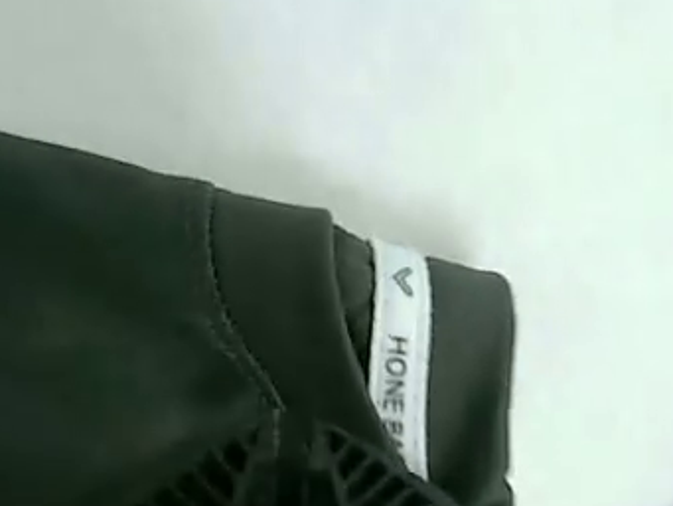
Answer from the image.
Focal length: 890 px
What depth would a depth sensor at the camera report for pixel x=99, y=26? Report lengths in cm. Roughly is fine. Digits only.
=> 17
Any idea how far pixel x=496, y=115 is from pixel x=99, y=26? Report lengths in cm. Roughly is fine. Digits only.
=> 8
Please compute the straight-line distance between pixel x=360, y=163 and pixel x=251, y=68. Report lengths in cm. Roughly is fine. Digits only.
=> 3
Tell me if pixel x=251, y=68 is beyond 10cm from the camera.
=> Yes.
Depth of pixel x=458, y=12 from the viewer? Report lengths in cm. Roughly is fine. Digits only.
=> 17
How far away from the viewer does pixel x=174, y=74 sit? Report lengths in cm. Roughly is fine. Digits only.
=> 17
